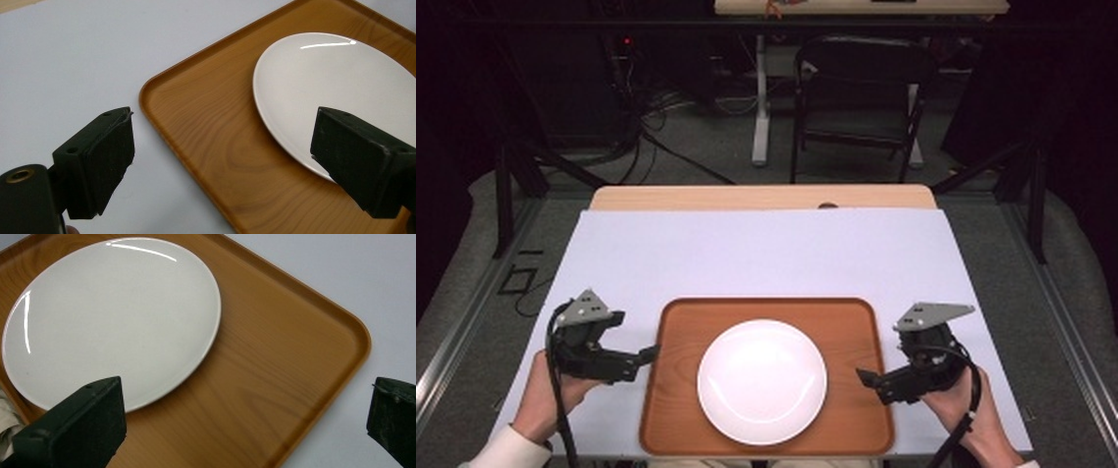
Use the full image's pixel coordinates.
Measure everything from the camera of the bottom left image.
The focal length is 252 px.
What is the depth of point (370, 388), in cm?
21.4
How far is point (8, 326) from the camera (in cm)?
23.7
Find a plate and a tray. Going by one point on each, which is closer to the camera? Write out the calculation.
Plate: pixel (118, 313), depth ≈ 25.4 cm
Tray: pixel (280, 365), depth ≈ 22.3 cm
Comparison: 22.3 < 25.4
Closer: tray
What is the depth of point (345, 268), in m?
0.274
